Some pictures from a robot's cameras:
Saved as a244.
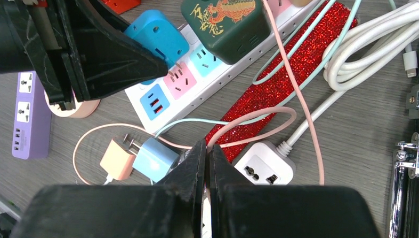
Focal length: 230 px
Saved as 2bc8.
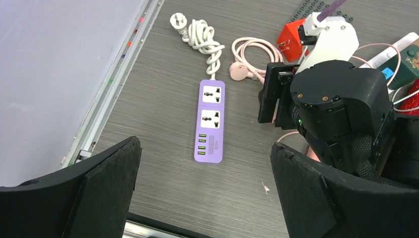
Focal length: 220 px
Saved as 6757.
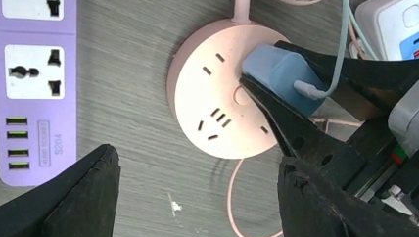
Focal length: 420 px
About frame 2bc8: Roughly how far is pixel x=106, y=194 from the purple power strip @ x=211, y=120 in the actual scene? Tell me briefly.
About 30.8 centimetres apart.
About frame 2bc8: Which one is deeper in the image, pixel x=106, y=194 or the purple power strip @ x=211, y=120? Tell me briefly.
The purple power strip @ x=211, y=120 is farther.
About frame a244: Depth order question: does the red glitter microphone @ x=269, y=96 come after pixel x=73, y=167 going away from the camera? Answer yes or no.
no
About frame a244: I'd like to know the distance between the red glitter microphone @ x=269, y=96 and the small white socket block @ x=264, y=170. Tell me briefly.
Looks like 7.1 centimetres.
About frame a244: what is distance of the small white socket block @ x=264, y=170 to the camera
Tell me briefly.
Maybe 22.5 centimetres.
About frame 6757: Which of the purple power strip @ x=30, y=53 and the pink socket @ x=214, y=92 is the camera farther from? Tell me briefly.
The pink socket is further away.
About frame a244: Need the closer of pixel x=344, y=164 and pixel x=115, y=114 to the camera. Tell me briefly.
The nearer one is pixel x=344, y=164.
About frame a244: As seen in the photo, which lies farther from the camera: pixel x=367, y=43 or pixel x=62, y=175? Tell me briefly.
Pixel x=62, y=175, by depth.
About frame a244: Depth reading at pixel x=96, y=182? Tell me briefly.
35.6 centimetres or so.
